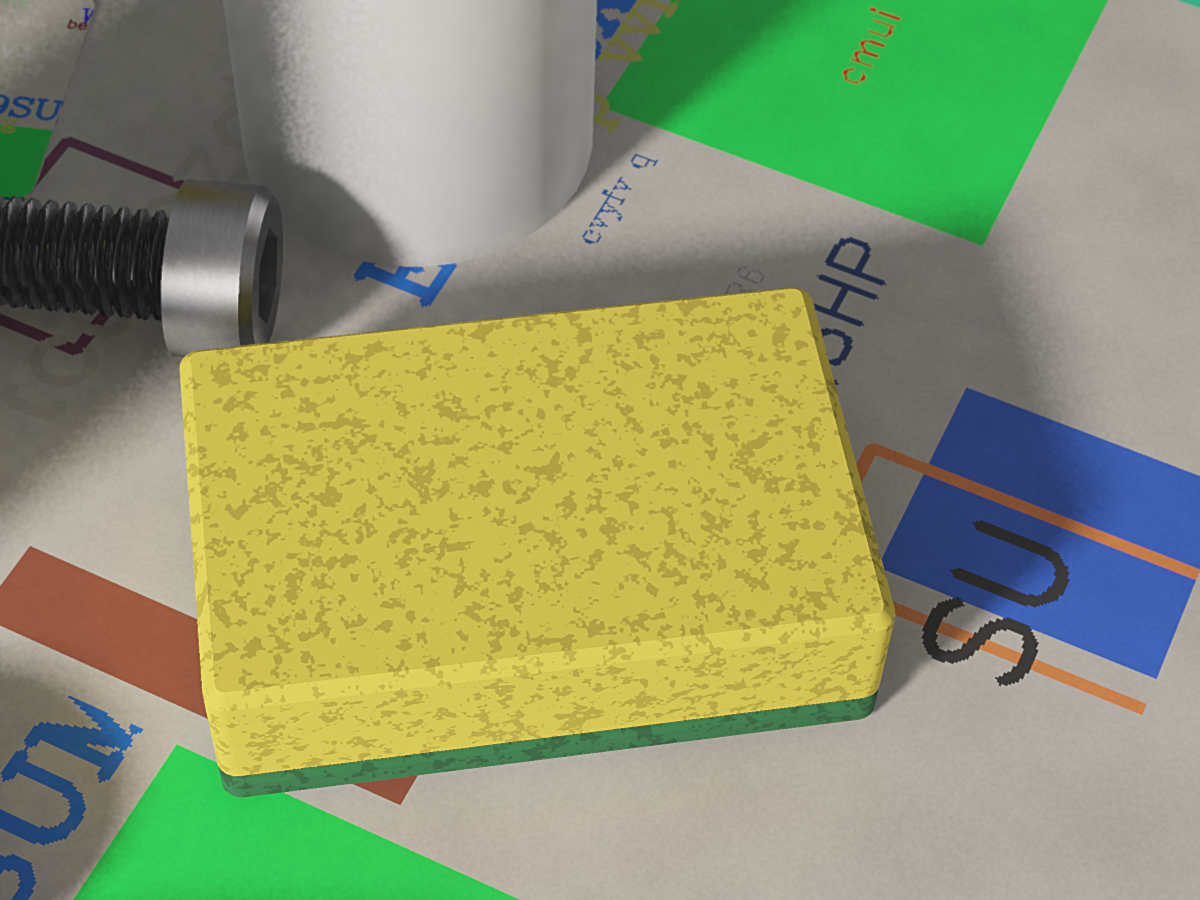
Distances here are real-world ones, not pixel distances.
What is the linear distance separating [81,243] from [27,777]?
93 mm

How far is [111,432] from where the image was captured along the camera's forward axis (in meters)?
0.425

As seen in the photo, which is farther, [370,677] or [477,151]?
[477,151]

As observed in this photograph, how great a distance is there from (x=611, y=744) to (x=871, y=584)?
0.049 meters

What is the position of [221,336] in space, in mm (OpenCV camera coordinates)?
(-64, -19, 417)

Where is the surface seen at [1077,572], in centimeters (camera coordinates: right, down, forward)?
(8.0, 2.1, 41.3)

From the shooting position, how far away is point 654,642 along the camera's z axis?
0.368 m

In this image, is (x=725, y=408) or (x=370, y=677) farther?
(x=725, y=408)

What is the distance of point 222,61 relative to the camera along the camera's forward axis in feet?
1.569

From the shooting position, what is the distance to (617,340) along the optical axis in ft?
1.318

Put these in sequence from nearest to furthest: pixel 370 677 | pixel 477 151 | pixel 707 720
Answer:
1. pixel 370 677
2. pixel 707 720
3. pixel 477 151

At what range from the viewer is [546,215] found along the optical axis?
1.490 ft

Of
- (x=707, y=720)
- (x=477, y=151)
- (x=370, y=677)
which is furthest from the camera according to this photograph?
(x=477, y=151)

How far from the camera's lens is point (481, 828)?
1.254 ft

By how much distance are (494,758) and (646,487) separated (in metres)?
0.049

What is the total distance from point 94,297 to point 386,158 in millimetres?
56

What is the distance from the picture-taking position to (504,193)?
440 millimetres

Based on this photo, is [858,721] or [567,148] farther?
[567,148]

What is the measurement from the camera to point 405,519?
1.246ft

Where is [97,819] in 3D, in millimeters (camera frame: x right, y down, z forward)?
(-78, 57, 382)

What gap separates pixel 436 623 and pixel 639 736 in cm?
4.1

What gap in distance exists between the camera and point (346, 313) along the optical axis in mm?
442

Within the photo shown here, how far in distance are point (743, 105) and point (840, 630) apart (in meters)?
0.140
